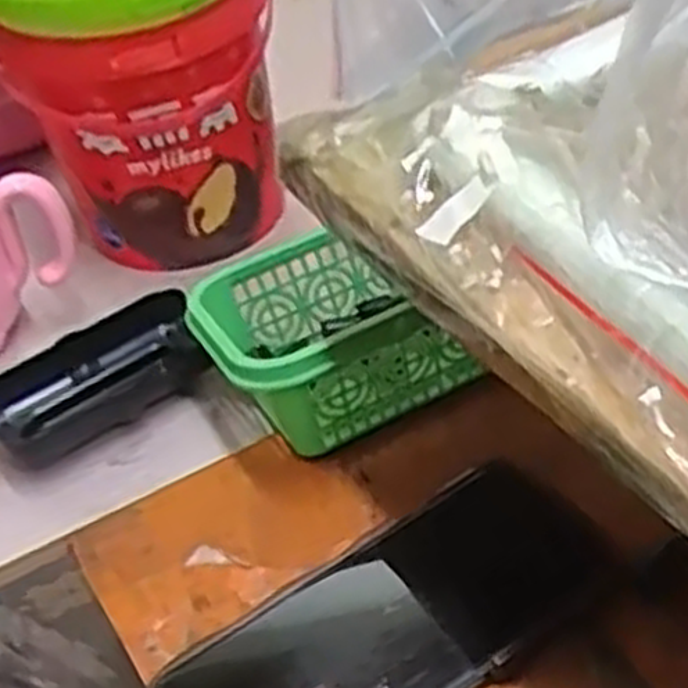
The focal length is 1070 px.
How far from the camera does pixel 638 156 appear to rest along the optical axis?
0.958 ft

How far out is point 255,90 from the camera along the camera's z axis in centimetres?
55.8

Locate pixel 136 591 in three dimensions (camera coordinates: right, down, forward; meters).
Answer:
(-0.082, 0.098, 0.423)

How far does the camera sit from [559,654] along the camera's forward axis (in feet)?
1.177

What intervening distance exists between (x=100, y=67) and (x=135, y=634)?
25.3cm

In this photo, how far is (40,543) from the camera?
1.483 ft

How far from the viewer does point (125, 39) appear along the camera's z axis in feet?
1.641

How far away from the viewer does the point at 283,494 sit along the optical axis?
44.6 cm

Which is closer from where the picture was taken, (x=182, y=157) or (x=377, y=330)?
(x=377, y=330)

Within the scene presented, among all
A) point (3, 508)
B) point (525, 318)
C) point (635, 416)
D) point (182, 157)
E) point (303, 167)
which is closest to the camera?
point (635, 416)

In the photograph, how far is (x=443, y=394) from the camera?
0.469m

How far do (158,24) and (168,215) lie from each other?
101mm

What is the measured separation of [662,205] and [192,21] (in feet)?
0.936

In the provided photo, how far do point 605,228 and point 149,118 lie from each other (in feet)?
1.038

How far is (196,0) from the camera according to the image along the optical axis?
0.511 metres

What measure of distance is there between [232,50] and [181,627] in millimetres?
272

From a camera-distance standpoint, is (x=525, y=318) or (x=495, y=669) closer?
(x=525, y=318)

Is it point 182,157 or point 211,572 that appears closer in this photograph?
point 211,572

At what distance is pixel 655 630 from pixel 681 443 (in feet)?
0.477

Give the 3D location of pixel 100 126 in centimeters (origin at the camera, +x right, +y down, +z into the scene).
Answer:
(-11.2, -9.8, 53.9)

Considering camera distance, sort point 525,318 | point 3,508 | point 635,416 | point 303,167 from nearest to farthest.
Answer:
point 635,416 < point 525,318 < point 303,167 < point 3,508

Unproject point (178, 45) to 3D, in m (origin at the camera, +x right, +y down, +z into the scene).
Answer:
(-0.071, -0.128, 0.509)

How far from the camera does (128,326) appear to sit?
1.728ft
